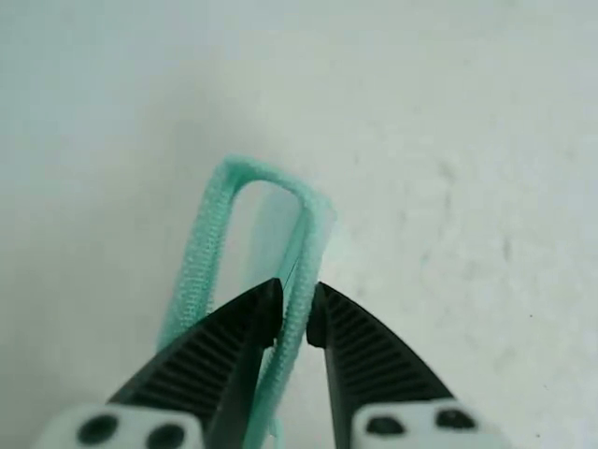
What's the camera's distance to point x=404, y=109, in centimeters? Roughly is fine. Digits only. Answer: 31
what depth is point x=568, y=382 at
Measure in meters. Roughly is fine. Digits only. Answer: 0.28
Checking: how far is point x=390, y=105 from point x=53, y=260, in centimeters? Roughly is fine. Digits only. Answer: 29
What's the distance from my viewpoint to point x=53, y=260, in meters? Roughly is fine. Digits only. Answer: 0.34
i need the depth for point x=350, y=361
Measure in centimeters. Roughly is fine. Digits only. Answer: 10
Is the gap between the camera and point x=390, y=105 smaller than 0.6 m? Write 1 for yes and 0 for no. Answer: 1
